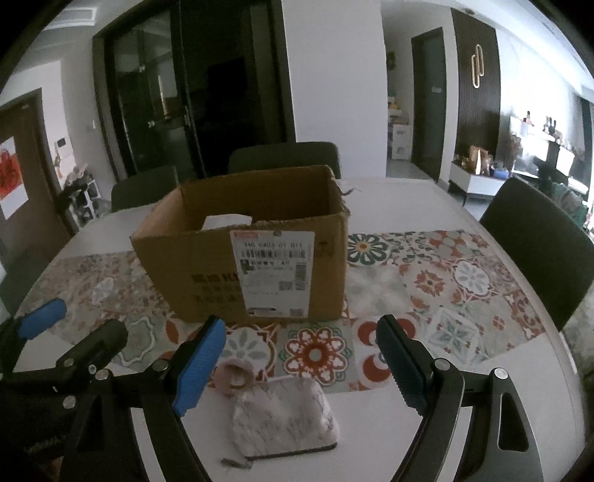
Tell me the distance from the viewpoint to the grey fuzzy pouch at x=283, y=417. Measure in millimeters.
174 mm.
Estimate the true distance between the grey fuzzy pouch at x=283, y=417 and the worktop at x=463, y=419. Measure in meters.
0.197 m.
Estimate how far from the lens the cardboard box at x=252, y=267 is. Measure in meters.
0.221 m.
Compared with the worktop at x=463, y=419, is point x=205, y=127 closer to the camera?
Nope.
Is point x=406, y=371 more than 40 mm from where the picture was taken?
Yep.
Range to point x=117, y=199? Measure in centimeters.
71.9 cm.
